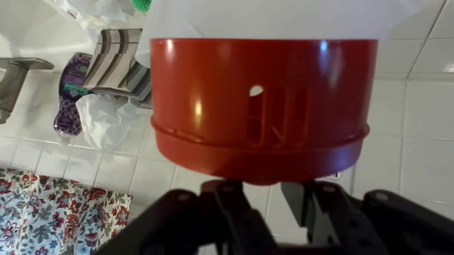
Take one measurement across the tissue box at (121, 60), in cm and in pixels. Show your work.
True span ≈ 13.5 cm
Endpoints: (116, 94), (127, 29)
Apparent span = √((127 − 116)² + (94 − 29)²) = 66 px
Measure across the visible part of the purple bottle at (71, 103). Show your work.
True span ≈ 24.8 cm
Endpoints: (66, 145), (79, 52)
Apparent span = √((79 − 66)² + (145 − 52)²) = 94 px
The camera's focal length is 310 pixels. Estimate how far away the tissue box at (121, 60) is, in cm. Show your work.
Distance from the camera = focal length × true span ÷ apparent span = 310 × 13.5 ÷ 66 = 63.4 cm
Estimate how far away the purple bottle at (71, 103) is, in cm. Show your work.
Distance from the camera = focal length × true span ÷ apparent span = 310 × 24.8 ÷ 94 = 81.8 cm
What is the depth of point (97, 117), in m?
0.617
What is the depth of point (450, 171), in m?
0.540
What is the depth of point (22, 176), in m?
0.817
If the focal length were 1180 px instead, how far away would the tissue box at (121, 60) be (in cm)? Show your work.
Distance from the camera = focal length × true span ÷ apparent span = 1180 × 13.5 ÷ 66 = 241.4 cm
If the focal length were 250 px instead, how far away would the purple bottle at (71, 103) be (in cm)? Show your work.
Distance from the camera = focal length × true span ÷ apparent span = 250 × 24.8 ÷ 94 = 66.0 cm
